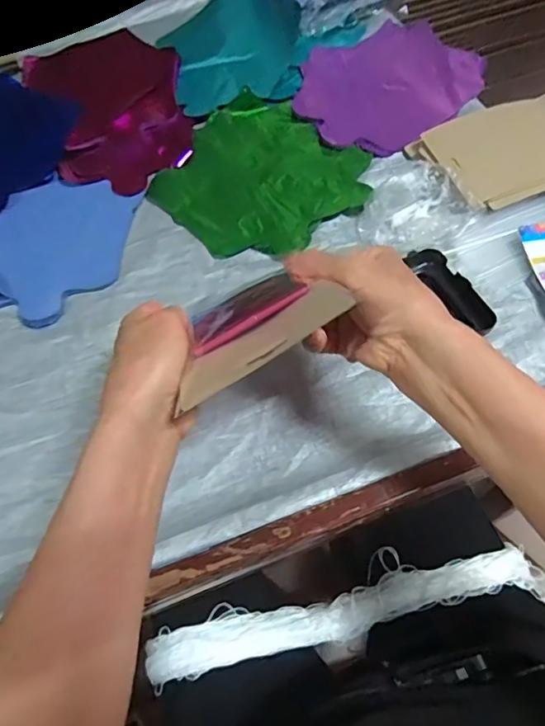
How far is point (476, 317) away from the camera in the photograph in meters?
0.484

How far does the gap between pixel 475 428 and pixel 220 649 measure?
0.360 metres

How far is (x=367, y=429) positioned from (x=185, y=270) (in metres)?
0.264

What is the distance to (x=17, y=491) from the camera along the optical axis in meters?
0.438

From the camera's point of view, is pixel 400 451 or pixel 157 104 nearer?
pixel 400 451

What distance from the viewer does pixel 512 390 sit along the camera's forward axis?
12.10 inches

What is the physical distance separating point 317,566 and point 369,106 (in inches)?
32.47

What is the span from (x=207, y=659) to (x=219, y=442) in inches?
9.12

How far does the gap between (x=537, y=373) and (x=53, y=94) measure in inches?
28.46

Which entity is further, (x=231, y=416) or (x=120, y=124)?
(x=120, y=124)

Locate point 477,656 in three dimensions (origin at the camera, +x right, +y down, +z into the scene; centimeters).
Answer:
(16.6, 23.7, 40.9)

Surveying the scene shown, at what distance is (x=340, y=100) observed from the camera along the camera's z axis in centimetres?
66.6

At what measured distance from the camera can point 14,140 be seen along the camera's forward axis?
2.190 ft

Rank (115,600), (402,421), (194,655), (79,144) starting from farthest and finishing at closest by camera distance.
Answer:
(79,144) → (194,655) → (402,421) → (115,600)

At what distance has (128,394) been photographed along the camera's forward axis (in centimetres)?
29.6

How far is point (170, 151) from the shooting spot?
25.43 inches

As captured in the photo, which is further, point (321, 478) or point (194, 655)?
point (194, 655)

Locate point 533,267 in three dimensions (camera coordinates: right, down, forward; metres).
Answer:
(0.263, -0.096, 0.510)

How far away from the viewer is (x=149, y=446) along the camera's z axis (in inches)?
11.80

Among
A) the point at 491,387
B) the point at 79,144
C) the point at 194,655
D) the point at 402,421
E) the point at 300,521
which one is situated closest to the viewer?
the point at 491,387

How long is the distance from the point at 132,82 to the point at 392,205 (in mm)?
430

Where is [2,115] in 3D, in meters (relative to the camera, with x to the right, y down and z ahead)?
(-0.373, -0.342, 0.699)

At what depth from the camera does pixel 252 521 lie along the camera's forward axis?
1.317 ft
